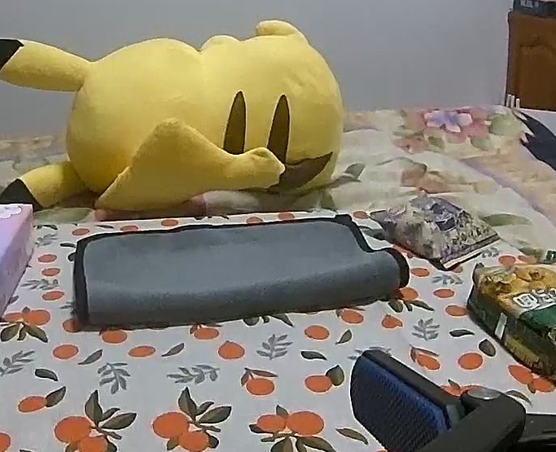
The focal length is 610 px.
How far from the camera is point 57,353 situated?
45.0cm

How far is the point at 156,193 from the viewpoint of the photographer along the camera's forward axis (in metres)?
0.74

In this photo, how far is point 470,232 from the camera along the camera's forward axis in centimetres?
68.2

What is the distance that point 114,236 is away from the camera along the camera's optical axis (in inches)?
25.58

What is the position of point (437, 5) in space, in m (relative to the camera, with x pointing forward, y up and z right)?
(1.955, 0.747, 0.576)

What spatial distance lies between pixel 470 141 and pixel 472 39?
3.455ft

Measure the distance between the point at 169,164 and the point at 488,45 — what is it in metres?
1.71

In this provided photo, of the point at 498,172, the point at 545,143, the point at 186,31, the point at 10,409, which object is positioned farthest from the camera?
the point at 186,31

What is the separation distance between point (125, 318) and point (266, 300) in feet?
0.40

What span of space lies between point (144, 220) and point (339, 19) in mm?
1396

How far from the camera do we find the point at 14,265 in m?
0.54

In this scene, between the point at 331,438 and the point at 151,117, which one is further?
the point at 151,117

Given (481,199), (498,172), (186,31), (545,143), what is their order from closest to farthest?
(481,199), (498,172), (545,143), (186,31)

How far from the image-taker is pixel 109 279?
1.786 feet

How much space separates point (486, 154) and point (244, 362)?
818 mm

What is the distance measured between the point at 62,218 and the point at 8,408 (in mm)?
421

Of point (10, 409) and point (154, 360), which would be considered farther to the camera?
point (154, 360)

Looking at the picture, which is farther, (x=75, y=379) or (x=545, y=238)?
(x=545, y=238)

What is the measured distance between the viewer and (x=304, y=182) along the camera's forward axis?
84.0cm

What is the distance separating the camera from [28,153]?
3.320ft

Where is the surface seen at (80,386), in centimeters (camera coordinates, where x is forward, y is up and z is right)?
(41.5, -11.8, -14.1)

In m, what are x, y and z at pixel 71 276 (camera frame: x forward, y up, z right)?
(0.578, -0.051, -0.205)

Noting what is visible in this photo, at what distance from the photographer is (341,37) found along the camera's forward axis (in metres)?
1.92
